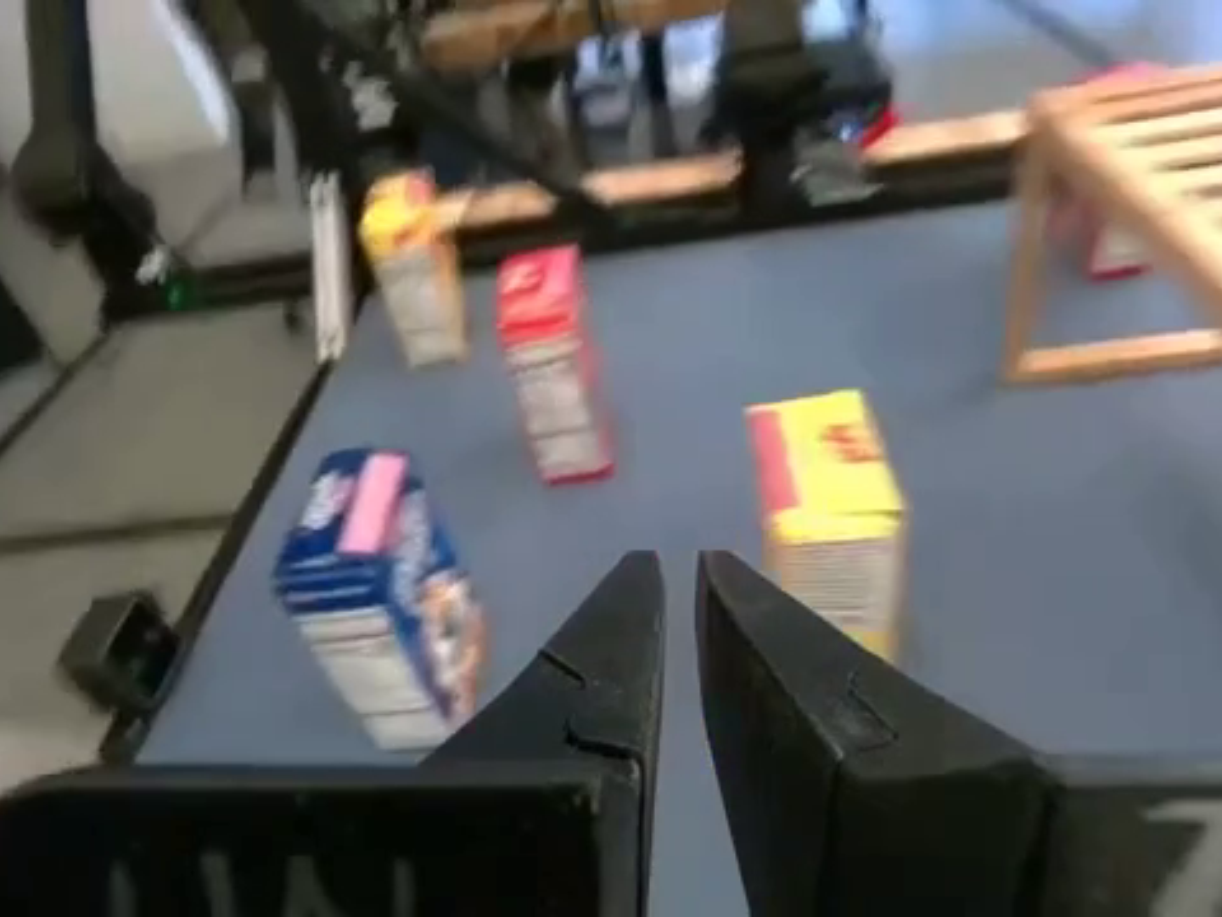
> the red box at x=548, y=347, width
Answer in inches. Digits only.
1.6
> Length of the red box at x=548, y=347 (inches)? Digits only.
4.7
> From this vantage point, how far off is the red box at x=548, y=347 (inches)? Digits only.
15.7
